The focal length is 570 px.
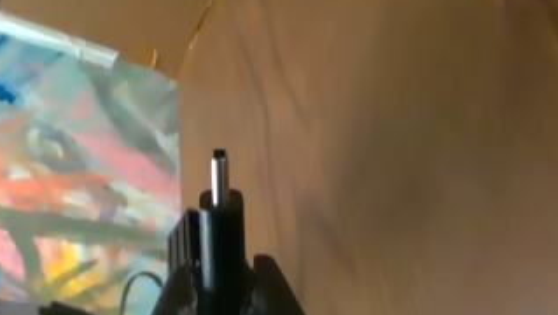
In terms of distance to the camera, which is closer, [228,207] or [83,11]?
[228,207]

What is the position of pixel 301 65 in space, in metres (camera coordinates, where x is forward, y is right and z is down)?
(0.544, 0.021, -0.088)

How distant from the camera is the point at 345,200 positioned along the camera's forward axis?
0.42 meters

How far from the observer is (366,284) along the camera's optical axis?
38.1 cm

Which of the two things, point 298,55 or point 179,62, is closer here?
point 298,55

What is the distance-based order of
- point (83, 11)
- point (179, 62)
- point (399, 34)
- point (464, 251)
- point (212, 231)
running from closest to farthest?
point (212, 231) → point (464, 251) → point (399, 34) → point (83, 11) → point (179, 62)

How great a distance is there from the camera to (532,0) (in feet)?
1.05

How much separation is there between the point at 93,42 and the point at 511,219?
755 mm

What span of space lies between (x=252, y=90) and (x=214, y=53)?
180 millimetres

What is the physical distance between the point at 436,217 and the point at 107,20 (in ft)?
2.25

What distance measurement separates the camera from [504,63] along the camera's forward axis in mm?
327

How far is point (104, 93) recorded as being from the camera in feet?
3.20

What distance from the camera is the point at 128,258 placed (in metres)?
1.29

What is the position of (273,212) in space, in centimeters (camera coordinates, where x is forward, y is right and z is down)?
(51.4, -0.6, 4.8)

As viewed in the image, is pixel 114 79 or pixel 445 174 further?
pixel 114 79

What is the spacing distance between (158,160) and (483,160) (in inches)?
33.57

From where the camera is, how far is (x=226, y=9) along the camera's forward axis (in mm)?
791

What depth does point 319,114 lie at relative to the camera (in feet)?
1.61

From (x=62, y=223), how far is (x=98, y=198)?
11.3 cm

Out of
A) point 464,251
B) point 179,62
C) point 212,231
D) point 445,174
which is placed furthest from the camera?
point 179,62

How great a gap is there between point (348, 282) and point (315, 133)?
0.450 feet

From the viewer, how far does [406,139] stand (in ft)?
1.26

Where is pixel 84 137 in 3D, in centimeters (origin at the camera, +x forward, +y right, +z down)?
(103.5, -36.5, -3.7)
